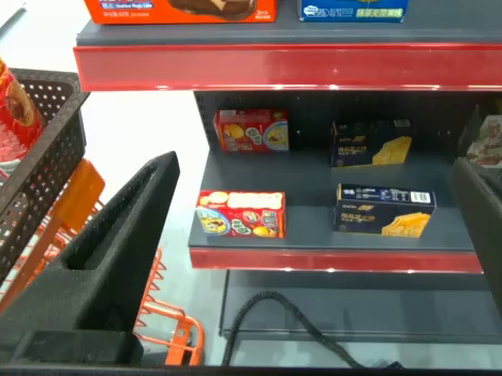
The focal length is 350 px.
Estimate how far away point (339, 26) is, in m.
0.30
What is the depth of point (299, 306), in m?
0.95
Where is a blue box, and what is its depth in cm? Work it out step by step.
Location: (325, 5)
Opposite edges: (299, 6), (407, 6)
Size in the image = 407 − 299 = 108 px
Physical size ≈ 9.0 cm
Distance = focal length × physical size / size in the image = 350 × 9.0 / 108 = 29.2 cm
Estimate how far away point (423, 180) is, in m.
0.72
